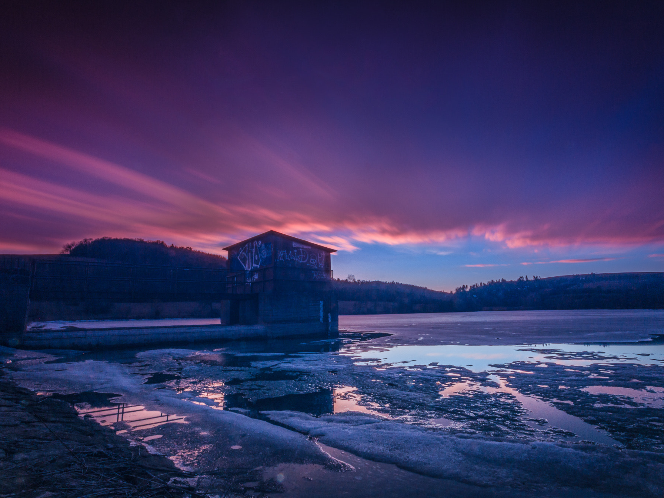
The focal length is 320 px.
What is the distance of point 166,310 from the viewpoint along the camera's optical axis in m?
49.9

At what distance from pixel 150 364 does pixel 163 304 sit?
42.9m

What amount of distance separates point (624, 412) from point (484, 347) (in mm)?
11902

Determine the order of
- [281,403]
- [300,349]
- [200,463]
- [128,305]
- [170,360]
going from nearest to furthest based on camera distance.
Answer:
[200,463], [281,403], [170,360], [300,349], [128,305]

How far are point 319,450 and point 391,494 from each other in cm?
135

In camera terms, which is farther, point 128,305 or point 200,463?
point 128,305

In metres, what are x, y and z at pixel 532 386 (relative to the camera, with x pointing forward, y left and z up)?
(8.69, -5.32, -3.70)

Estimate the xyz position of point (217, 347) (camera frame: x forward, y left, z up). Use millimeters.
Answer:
(19083, 6994, -6017)

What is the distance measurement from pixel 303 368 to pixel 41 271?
57554mm

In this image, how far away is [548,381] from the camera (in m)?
9.26

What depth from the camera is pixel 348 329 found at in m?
37.8

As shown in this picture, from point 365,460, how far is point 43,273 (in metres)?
60.9

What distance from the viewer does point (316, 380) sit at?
31.2 ft

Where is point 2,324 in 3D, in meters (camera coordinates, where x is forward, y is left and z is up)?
(14.07, 15.09, -3.49)

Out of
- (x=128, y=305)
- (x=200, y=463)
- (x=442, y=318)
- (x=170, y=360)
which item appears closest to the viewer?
(x=200, y=463)

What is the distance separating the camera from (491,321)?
1833 inches

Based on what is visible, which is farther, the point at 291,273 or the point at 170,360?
the point at 291,273

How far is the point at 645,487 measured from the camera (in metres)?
3.77

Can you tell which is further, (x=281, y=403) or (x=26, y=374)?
(x=26, y=374)

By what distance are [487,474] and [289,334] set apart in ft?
71.1

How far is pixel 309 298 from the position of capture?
86.7ft

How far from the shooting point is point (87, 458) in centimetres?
350

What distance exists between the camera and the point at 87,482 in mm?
2848
